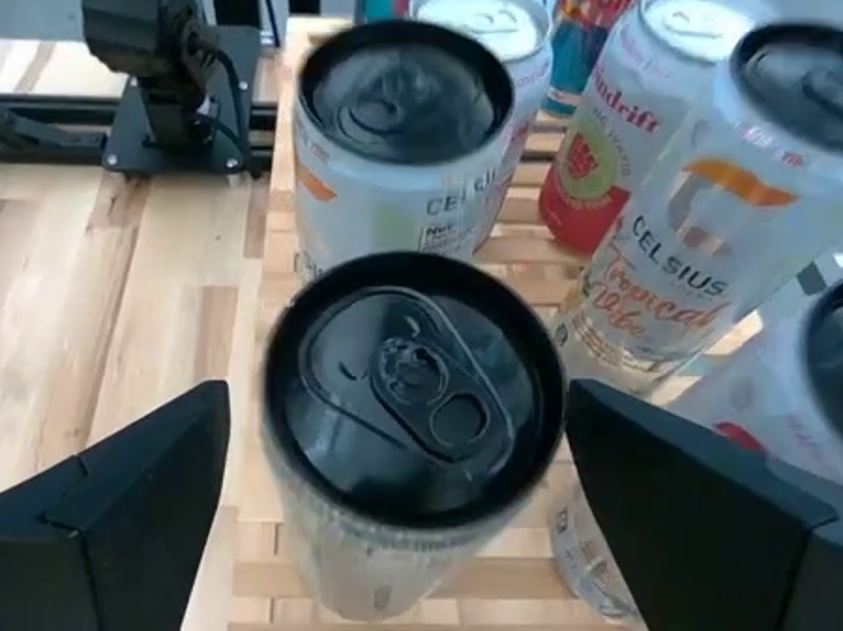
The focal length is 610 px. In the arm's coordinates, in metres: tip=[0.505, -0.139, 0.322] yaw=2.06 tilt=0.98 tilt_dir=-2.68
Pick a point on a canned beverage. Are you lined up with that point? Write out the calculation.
Canned beverage: pixel (409, 416)
Spot straight below the gripper: (403, 400)
Offset right in the picture ≈ 0.000 m
Offset up in the picture ≈ -0.004 m
Picture right, in the arm's axes = (cos(yaw), sin(yaw)) = (cos(2.06), sin(2.06)) = (-0.470, 0.883)
Picture up, in the arm's axes = (-sin(yaw), cos(yaw)) = (-0.883, -0.470)
Move = offset right · picture right + offset up · picture up = 0.000 · (-0.470, 0.883) + (-0.004) · (-0.883, -0.470) = (0.004, 0.002) m
New position = tip + move = (0.505, -0.139) + (0.004, 0.002) = (0.509, -0.137) m
Length of the move = √(0.004² + 0.002²) = 0.004 m
Lined up (within 0.02 m)? 0.004 < 0.02, so yes
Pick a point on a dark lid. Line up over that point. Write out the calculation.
Dark lid: pixel (409, 128)
Spot straight below the gripper: (403, 400)
Offset right in the picture ≈ 0.004 m
Offset up in the picture ≈ 0.067 m
Picture right, in the arm's axes = (cos(yaw), sin(yaw)) = (cos(2.06), sin(2.06)) = (-0.470, 0.883)
Picture up, in the arm's axes = (-sin(yaw), cos(yaw)) = (-0.883, -0.470)
Move = offset right · picture right + offset up · picture up = 0.004 · (-0.470, 0.883) + 0.067 · (-0.883, -0.470) = (-0.061, -0.028) m
New position = tip + move = (0.505, -0.139) + (-0.061, -0.028) = (0.444, -0.167) m
Length of the move = √((-0.061)² + (-0.028)²) = 0.067 m
Already lined up (within 0.02 m)? 0.067 ≥ 0.02, so no
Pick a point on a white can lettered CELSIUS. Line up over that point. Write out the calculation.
White can lettered CELSIUS: pixel (709, 238)
Spot straight below the gripper: (403, 400)
Offset right in the picture ≈ 0.099 m
Offset up in the picture ≈ 0.072 m
Picture right, in the arm's axes = (cos(yaw), sin(yaw)) = (cos(2.06), sin(2.06)) = (-0.470, 0.883)
Picture up, in the arm's axes = (-sin(yaw), cos(yaw)) = (-0.883, -0.470)
Move = offset right · picture right + offset up · picture up = 0.099 · (-0.470, 0.883) + 0.072 · (-0.883, -0.470) = (-0.110, 0.054) m
New position = tip + move = (0.505, -0.139) + (-0.110, 0.054) = (0.395, -0.085) m
Length of the move = √((-0.110)² + 0.054²) = 0.123 m
Already lined up (within 0.02 m)? 0.123 ≥ 0.02, so no
